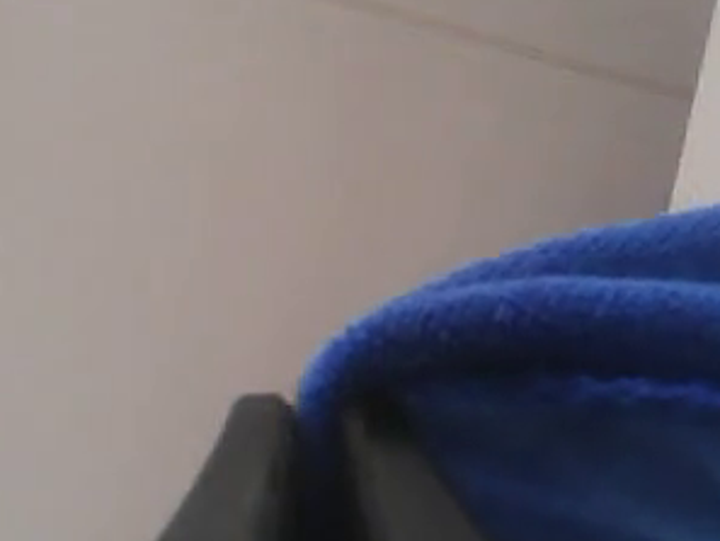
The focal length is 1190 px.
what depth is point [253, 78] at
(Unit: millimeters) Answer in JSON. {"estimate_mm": 826}
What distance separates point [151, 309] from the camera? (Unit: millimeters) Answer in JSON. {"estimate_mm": 828}
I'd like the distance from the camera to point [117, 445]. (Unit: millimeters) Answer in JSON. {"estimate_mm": 831}
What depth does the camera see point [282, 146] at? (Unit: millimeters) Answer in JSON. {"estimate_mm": 842}
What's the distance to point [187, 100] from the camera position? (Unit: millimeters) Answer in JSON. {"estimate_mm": 813}
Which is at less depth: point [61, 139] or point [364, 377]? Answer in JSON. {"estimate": "point [364, 377]"}
